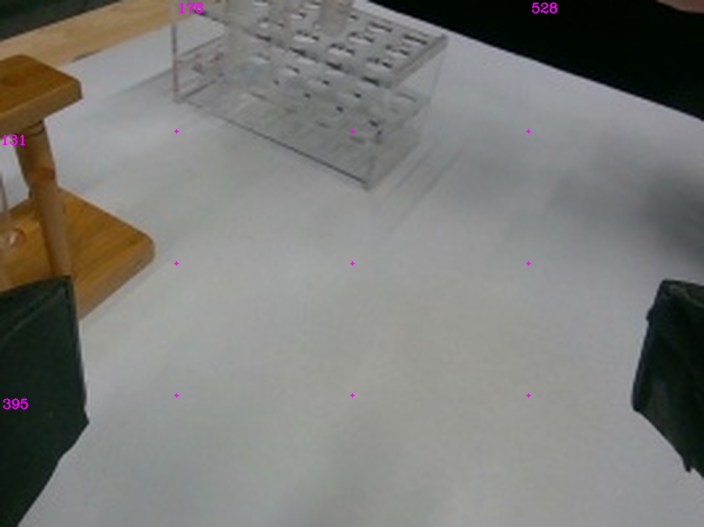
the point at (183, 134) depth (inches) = 14
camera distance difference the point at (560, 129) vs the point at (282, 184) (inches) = 4
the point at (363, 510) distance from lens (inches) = 8
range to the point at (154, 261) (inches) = 11
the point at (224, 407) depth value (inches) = 9
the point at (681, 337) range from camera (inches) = 3
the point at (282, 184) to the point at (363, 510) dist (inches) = 8
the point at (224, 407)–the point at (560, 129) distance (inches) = 14
